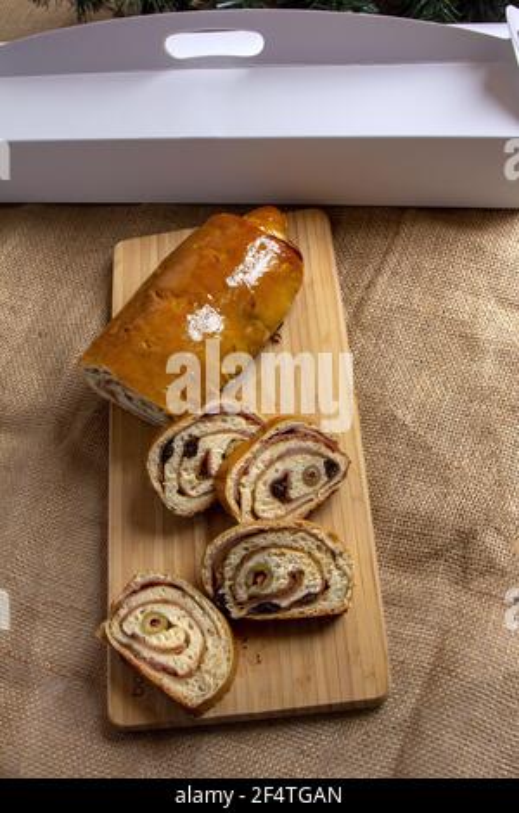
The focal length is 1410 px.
### Let's figure out how wide the wooden cutting board at (x=182, y=542) is. (Unit: centimeters) Leave out the unit.
18.0

### Let's figure out how wide the baked bread crust at (x=198, y=308) is. (Unit: centimeters) Leave out the unit.
9.3

### size check: the swirl bread slice at (x=277, y=571) or the baked bread crust at (x=198, y=308), which wins?
baked bread crust

